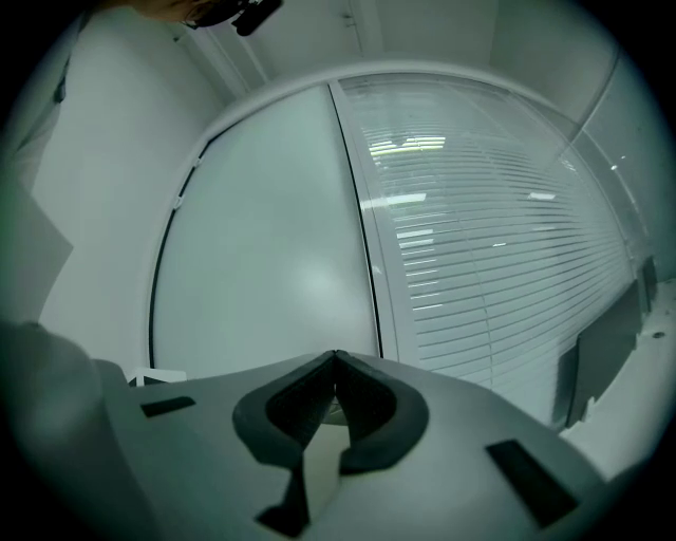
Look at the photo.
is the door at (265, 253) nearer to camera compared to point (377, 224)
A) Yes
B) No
B)
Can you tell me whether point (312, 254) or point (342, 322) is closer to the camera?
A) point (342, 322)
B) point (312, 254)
A)
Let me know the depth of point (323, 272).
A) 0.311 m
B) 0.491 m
A)
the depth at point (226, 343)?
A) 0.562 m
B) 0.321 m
B)
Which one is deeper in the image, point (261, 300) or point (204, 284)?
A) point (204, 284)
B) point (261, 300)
A)
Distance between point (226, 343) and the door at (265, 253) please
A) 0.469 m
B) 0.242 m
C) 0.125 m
B)
